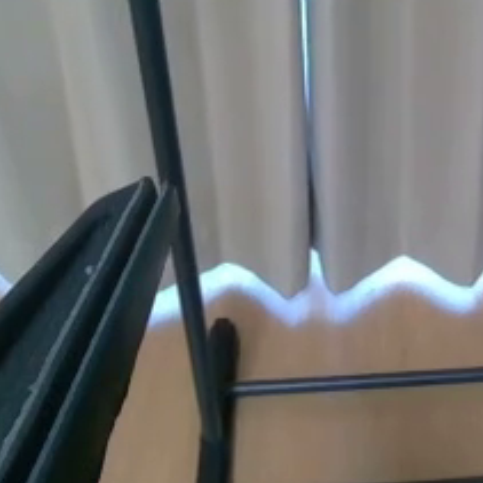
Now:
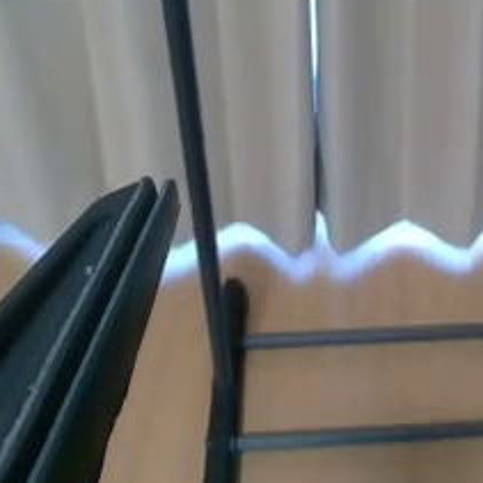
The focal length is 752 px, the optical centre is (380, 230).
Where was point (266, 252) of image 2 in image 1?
[257, 293]
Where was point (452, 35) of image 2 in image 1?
[454, 64]
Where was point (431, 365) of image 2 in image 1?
[433, 412]
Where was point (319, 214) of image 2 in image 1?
[313, 250]
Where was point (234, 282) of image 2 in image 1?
[223, 323]
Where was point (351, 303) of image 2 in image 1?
[348, 347]
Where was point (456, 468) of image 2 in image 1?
out of view
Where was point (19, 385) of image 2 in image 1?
on the gripper
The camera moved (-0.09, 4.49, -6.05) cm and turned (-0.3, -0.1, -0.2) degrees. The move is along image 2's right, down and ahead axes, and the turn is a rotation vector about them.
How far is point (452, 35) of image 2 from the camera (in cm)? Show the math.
Match in image 1: (454, 64)
Lens distortion: small
Without the rotation = (454, 64) rotated by (0.3, 0.1, 0.2) degrees = (456, 60)
Parallax in y = 60 - 35 = 25 px
Pixels from centre = 60 - 230 = -170 px
Depth = (focal length · move down - pixels from centre · move ahead) / parallax = (752 · 4.49 - (-170) · (-6.05)) / 25 = (3376.48 - 1028.5) / 25 = 2347.98 / 25 = 93.9 cm
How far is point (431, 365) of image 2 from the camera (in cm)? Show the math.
Match in image 1: (433, 412)
Lens distortion: small
Without the rotation = (433, 412) rotated by (0.3, 0.1, 0.2) degrees = (434, 408)
Parallax in y = 408 - 365 = 43 px
Pixels from centre = 408 - 230 = 178 px
Depth = (focal length · move down - pixels from centre · move ahead) / parallax = (752 · 4.49 - 178 · (-6.05)) / 43 = (3376.48 - (-1076.9)) / 43 = 4453.38 / 43 = 103.6 cm
